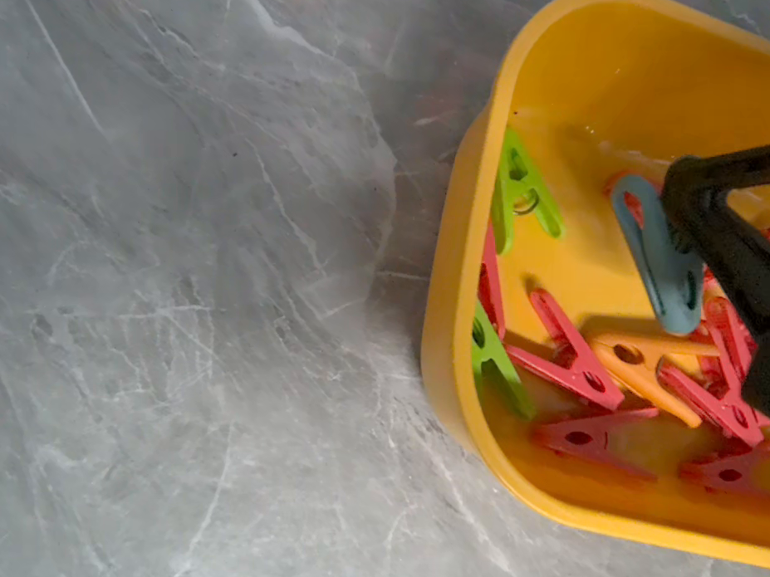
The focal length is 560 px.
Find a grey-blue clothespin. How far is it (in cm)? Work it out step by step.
Position in the image: (662, 278)
Opposite edges: (634, 174), (694, 328)
Size in the image = sqrt((694 - 634)^2 + (328 - 174)^2) = 165 px
True size: about 5.8 cm
Distance from the camera = focal length * true size / size in the image = 560 * 5.8 / 165 = 19.7 cm
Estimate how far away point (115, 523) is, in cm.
19.7
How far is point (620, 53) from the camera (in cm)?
20.4
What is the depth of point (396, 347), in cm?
22.6
